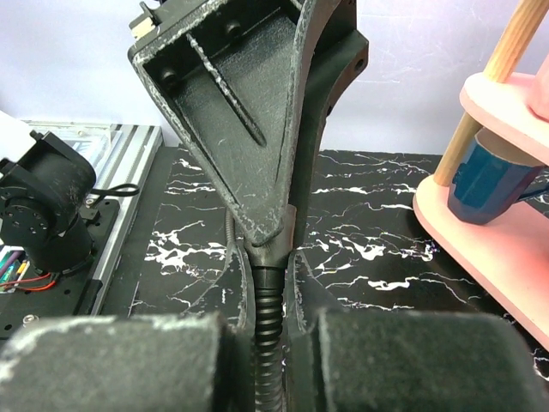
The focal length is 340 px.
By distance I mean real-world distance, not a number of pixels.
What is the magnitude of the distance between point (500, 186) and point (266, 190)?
0.39 meters

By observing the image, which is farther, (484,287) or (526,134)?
(484,287)

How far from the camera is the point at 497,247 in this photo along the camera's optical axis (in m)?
0.43

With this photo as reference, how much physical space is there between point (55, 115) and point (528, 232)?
788 millimetres

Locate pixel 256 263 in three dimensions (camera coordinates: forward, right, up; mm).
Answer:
(123, -8, -20)

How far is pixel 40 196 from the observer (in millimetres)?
291

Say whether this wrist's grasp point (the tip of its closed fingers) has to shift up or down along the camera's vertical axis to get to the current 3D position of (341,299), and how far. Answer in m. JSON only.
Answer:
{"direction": "down", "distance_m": 0.086}

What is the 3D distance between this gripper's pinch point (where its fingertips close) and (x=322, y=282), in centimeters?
27.3

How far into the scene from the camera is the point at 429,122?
62.8cm

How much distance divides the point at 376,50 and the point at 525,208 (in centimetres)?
33.2

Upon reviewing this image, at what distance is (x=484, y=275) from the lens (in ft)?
1.32

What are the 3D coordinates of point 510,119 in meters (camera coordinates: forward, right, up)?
(0.337, 0.236, 0.091)

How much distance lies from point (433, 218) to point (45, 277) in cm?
48.8

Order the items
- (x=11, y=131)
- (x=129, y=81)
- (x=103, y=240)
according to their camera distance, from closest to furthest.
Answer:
(x=11, y=131) → (x=103, y=240) → (x=129, y=81)

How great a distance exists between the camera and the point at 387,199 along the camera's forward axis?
530mm

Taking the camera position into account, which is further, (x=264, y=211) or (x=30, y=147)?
(x=30, y=147)

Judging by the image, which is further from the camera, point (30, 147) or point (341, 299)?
point (341, 299)

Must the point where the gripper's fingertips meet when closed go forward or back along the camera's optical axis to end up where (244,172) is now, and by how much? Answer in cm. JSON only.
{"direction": "back", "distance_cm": 2.8}

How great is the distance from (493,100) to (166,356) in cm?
43.6

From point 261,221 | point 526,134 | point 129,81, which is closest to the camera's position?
point 261,221

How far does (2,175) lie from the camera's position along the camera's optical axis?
277 mm

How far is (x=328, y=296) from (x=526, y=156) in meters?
0.40

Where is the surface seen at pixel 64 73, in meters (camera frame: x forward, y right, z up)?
(0.549, -0.352, 0.225)

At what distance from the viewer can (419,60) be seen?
21.55 inches

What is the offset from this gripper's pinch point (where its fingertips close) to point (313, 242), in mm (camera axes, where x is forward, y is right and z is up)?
(303, 50, -25)

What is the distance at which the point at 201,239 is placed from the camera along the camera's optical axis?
44.1 cm

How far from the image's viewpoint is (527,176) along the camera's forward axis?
0.39m
